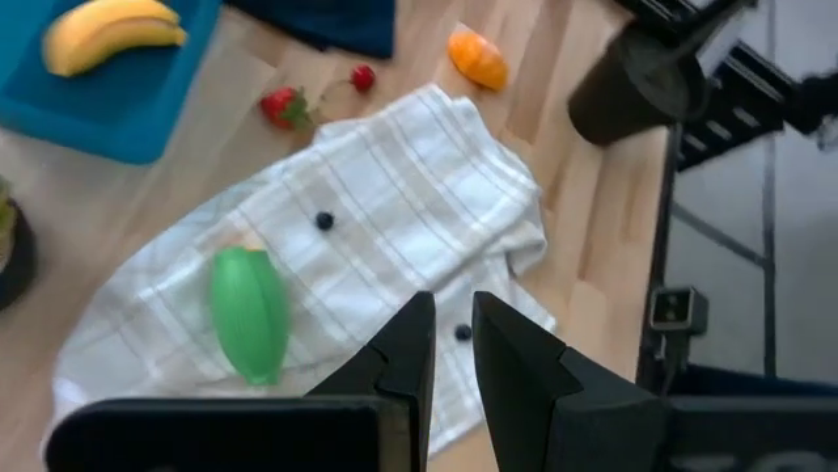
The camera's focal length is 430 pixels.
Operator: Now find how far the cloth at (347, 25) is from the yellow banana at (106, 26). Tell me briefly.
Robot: approx 0.197 m
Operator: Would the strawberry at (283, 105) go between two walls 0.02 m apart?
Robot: Nope.
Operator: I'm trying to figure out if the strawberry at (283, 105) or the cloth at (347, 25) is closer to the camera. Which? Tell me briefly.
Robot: The strawberry is closest.
